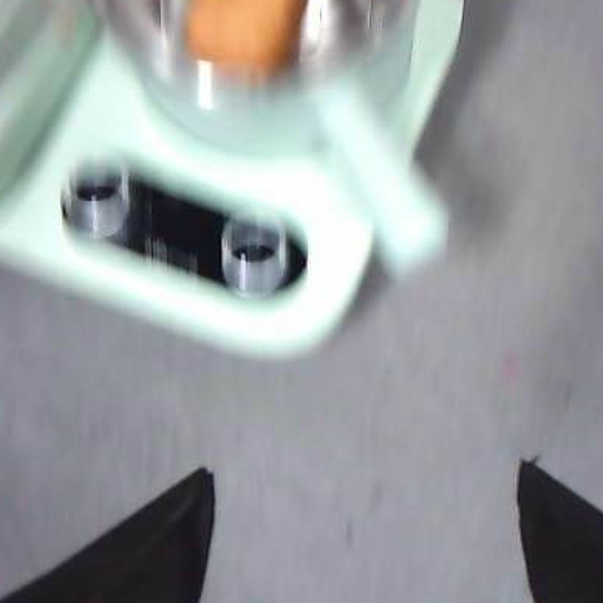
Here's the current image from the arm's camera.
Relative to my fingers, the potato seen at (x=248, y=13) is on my left.
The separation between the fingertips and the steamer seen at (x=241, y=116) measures 9.3 inches.
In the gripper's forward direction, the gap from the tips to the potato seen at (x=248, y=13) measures 9.4 inches.
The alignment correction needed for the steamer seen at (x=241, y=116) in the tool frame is 2.2 inches to the left and 1.8 inches up.
